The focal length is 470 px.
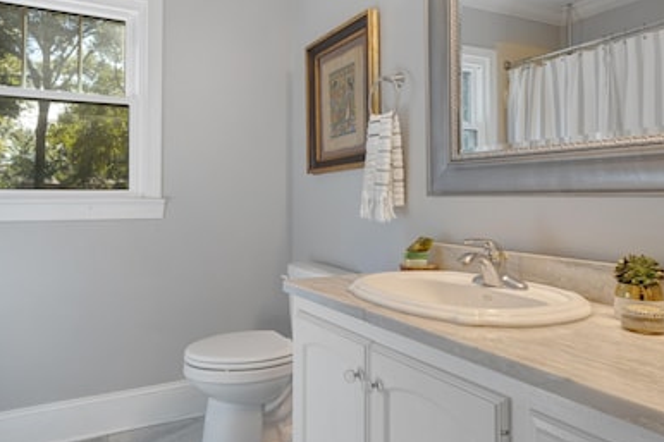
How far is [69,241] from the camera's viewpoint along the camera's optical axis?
2043mm

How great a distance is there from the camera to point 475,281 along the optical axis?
52.3 inches

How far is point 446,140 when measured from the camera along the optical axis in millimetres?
1615

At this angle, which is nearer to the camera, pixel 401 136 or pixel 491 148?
pixel 491 148

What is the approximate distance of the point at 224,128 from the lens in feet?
7.80

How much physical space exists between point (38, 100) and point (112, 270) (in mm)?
838

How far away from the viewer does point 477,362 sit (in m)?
0.84

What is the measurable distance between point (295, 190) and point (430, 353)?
1.70 metres

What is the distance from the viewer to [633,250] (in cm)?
116

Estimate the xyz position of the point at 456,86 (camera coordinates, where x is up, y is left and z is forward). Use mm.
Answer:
(443, -402, 1565)

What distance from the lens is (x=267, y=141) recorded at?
250 centimetres

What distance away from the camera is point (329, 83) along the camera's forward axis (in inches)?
87.6

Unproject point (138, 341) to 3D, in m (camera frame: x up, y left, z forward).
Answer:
(-0.57, 0.93, 2.22)

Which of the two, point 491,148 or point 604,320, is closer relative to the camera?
point 604,320

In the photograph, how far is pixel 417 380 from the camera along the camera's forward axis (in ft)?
3.20

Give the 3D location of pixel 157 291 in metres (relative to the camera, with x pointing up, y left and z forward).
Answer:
(-0.34, 0.85, 2.25)

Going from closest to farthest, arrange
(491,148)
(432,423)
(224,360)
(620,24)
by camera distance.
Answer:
(432,423) < (620,24) < (491,148) < (224,360)

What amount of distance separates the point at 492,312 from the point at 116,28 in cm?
214

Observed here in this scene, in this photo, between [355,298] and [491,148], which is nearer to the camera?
[355,298]

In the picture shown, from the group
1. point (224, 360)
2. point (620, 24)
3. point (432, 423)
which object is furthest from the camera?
point (224, 360)

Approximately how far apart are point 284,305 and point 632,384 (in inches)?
79.5

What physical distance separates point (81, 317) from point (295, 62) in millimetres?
1654

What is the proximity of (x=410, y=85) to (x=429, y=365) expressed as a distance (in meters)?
1.13
